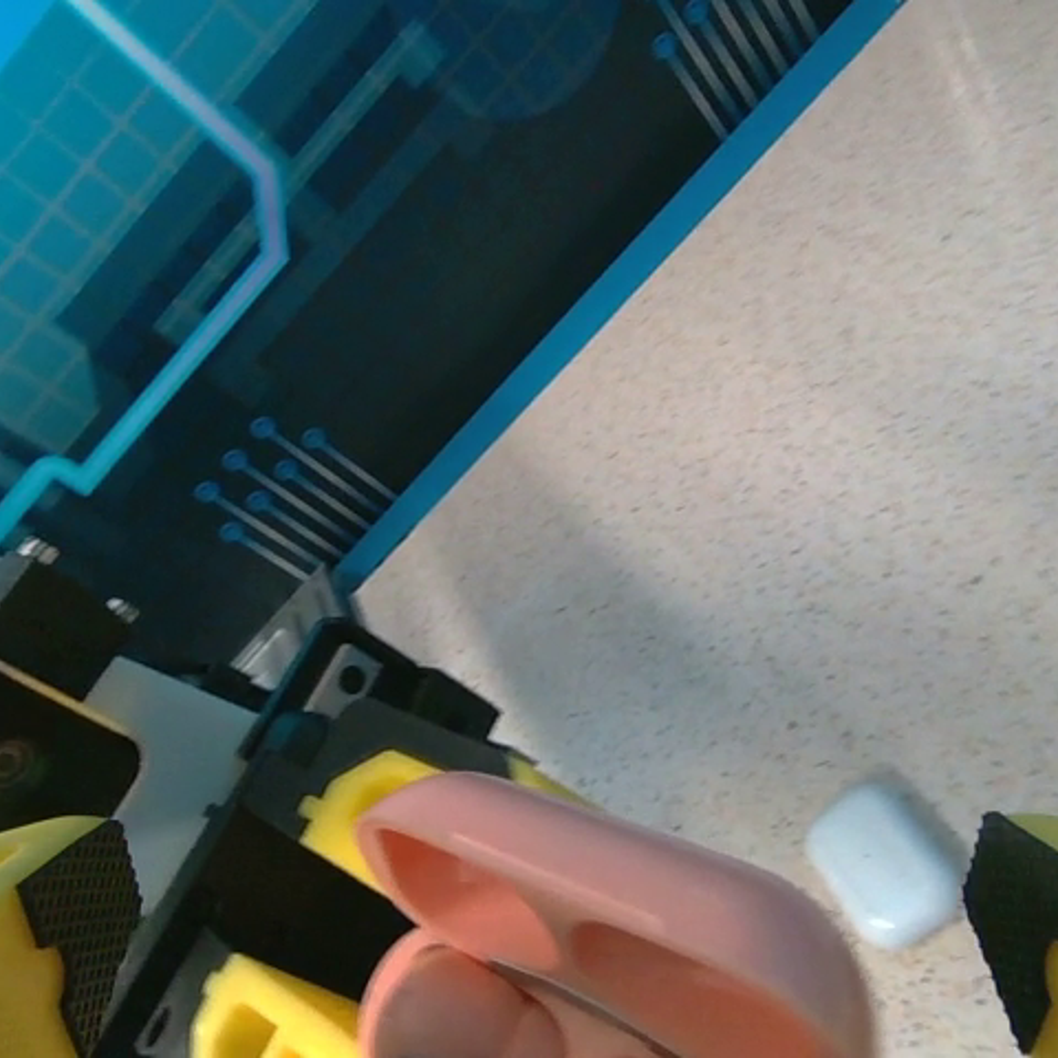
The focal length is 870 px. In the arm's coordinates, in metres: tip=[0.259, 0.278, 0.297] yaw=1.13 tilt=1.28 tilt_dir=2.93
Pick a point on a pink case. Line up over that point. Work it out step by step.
Pink case: pixel (585, 935)
Going straight down, the gripper lands at: (549, 858)
Gap right in the image ≈ 0.003 m
Gap up in the image ≈ -0.008 m
Image right, in the arm's axes = (cos(yaw), sin(yaw)) = (cos(1.13), sin(1.13)) = (0.427, 0.904)
Image up, in the arm's axes = (-sin(yaw), cos(yaw)) = (-0.904, 0.427)
Move = gap right × image right + gap up × image up = 0.003 × (0.427, 0.904) + (-0.008) × (-0.904, 0.427) = (0.009, -0.001) m
New position = tip + move = (0.259, 0.278) + (0.009, -0.001) = (0.268, 0.277) m
Distance to move = √(0.009² + (-0.001)²) = 0.009 m
Lined up before the move (within 0.02 m)? 0.009 < 0.02, so yes
